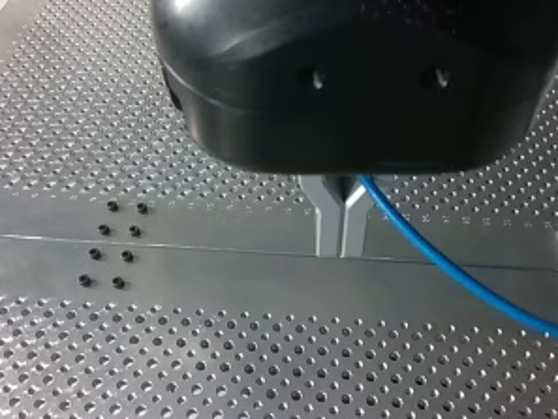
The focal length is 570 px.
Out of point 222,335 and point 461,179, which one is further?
point 461,179

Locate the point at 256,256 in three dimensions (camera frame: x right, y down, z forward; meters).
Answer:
(-0.021, 0.045, 0.541)

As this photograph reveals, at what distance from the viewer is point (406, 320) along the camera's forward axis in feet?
1.62

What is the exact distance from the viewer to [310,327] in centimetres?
49.0

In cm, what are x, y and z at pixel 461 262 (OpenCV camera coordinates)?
(17.2, 5.0, 53.4)

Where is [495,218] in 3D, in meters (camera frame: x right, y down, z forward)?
(0.217, 0.009, 0.568)

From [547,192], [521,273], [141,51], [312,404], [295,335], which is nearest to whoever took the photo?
[312,404]

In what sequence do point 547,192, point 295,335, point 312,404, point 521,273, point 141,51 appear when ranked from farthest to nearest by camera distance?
point 141,51
point 547,192
point 521,273
point 295,335
point 312,404

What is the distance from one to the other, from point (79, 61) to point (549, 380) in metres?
0.65

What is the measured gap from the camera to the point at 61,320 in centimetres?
49.9

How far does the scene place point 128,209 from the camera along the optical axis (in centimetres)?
58.1

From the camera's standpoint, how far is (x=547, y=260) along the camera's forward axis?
535 millimetres

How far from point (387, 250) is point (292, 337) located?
0.13 meters

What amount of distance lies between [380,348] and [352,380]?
0.126 feet

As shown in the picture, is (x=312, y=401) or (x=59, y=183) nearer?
(x=312, y=401)

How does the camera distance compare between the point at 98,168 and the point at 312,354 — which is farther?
the point at 98,168

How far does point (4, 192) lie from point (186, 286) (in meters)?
0.23

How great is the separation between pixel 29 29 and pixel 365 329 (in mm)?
623

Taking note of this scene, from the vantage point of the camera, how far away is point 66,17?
2.670 feet

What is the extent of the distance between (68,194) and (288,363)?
29.4 centimetres

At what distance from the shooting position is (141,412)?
0.45 m

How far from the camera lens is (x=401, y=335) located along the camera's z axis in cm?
48.5

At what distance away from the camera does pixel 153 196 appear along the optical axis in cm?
59.3
